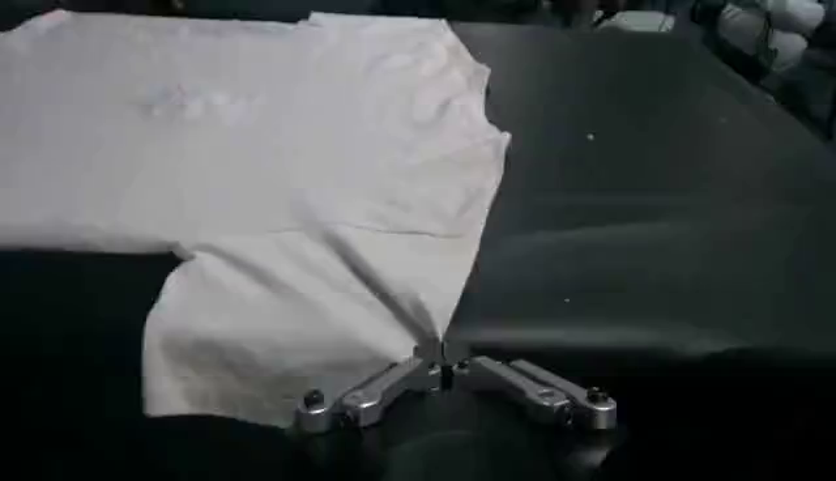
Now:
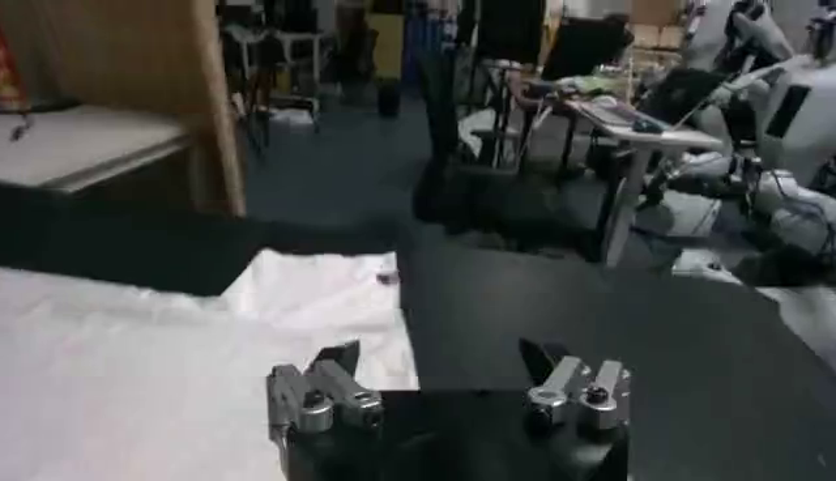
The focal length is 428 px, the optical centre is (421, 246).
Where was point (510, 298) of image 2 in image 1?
[489, 51]
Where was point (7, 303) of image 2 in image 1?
[39, 77]
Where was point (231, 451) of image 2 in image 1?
[295, 140]
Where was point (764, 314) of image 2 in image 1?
[698, 51]
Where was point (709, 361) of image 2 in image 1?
[652, 79]
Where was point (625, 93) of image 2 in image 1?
out of view
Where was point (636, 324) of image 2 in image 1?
[595, 61]
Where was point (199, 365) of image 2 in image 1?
[241, 101]
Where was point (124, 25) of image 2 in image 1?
out of view
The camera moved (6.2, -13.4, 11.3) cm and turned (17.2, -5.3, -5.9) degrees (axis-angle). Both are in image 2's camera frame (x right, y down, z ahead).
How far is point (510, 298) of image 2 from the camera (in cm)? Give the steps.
Same point in image 1: (489, 51)
Lens distortion: small
With the camera's turn undone = (489, 51) rotated by (-17.2, 5.3, 5.9) degrees = (535, 198)
Disparity in y = 198 - 298 = -100 px
Pixels from centre = 198 - 246 = -48 px
Depth = (focal length * move down - pixels from centre * move ahead) / disparity = (428 * (-13.4) - (-48) * 11.3) / (-100) = (-5735.2 - (-542.4)) / (-100) = -5192.8 / (-100) = 51.9 cm
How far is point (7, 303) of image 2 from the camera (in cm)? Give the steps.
Same point in image 1: (39, 77)
Lens distortion: small
With the camera's turn undone = (39, 77) rotated by (-17.2, 5.3, 5.9) degrees = (140, 189)
Disparity in x = 140 - 7 = 133 px
Pixels from centre = 140 - 421 = -281 px
Depth = (focal length * move right - pixels from centre * move ahead) / disparity = (428 * 6.2 - (-281) * 11.3) / 133 = (2653.6 - (-3175.3)) / 133 = 5828.9 / 133 = 43.8 cm
